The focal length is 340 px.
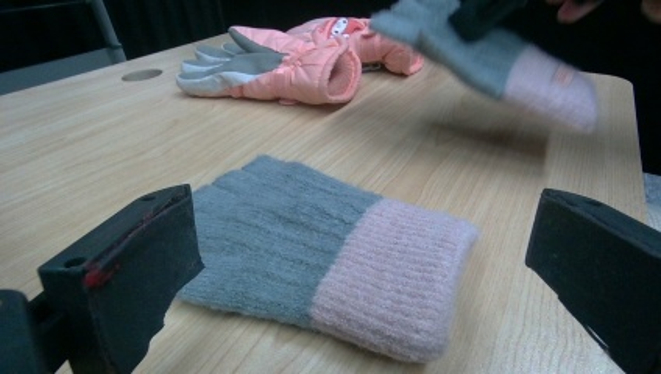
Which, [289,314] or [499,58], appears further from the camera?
[499,58]

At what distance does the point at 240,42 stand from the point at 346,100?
0.481 ft

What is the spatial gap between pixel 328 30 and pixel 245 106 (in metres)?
0.154

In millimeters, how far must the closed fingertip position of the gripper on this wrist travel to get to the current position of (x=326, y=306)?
46

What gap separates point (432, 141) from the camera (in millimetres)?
266

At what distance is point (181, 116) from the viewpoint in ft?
1.068

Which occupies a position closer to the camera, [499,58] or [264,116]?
[499,58]

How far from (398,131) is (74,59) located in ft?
5.379

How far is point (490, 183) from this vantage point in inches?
8.60

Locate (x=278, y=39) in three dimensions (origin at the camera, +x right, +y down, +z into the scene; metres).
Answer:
(-0.056, -0.158, 0.361)

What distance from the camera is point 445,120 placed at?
29.4cm

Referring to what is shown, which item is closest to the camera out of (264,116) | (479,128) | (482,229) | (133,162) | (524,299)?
(524,299)

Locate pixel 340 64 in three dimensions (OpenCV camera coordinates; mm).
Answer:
(9, -115, 317)

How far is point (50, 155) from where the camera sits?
0.895ft

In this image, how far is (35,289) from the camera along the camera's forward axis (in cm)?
16.3

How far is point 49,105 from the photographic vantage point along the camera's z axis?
1.201 ft

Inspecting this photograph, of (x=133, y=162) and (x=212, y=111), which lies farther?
(x=212, y=111)

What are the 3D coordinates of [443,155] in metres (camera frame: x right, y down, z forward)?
(0.083, -0.024, 0.249)

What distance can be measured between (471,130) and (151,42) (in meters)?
1.601

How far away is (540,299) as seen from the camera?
0.486 feet

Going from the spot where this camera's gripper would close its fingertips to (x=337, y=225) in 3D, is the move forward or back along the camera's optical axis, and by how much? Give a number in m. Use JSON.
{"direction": "forward", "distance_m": 0.057}

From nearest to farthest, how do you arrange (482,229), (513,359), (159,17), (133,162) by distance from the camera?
(513,359) < (482,229) < (133,162) < (159,17)

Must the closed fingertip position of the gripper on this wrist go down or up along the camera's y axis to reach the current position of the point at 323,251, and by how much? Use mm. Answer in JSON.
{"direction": "down", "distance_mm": 22}

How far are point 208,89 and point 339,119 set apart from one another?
147 mm

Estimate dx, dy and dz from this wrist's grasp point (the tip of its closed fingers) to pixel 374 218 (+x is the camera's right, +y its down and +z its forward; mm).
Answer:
(13, 8, 57)

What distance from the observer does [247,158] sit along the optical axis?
25.5cm

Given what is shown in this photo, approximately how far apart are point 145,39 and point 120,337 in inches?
67.81
